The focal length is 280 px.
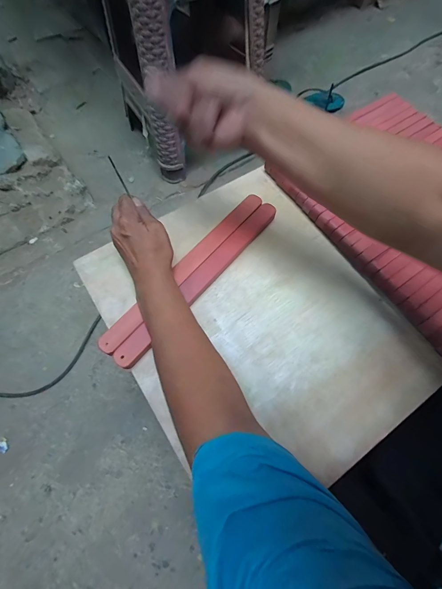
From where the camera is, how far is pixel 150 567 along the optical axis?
1.705ft

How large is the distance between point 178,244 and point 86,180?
25.89 inches

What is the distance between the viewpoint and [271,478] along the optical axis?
179 mm

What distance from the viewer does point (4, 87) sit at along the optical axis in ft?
3.346

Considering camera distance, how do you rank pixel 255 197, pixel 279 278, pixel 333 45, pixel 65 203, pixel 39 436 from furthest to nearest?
pixel 333 45 → pixel 65 203 → pixel 39 436 → pixel 255 197 → pixel 279 278

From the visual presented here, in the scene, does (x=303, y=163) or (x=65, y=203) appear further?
(x=65, y=203)

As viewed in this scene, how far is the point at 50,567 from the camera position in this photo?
520 millimetres

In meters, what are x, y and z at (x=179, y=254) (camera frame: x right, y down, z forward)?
(-0.061, -0.059, 0.418)

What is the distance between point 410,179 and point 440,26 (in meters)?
1.726

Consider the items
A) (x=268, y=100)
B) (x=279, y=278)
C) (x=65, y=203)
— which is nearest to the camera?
(x=268, y=100)

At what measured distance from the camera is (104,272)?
15.31 inches

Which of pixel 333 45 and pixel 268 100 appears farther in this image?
pixel 333 45

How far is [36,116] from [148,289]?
3.521 feet

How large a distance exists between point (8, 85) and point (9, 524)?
1.343m

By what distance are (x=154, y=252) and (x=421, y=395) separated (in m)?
0.362

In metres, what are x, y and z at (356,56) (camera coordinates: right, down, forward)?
(0.554, -0.974, 1.159)

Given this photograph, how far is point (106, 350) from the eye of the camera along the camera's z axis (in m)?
0.338

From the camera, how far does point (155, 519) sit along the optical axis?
552 mm

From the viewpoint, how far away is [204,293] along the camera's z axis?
38.6cm

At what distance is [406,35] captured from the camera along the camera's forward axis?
123.1cm

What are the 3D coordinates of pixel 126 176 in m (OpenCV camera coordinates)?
(-0.298, -0.374, 0.897)

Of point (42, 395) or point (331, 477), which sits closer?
point (331, 477)

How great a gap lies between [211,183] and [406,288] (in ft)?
2.155
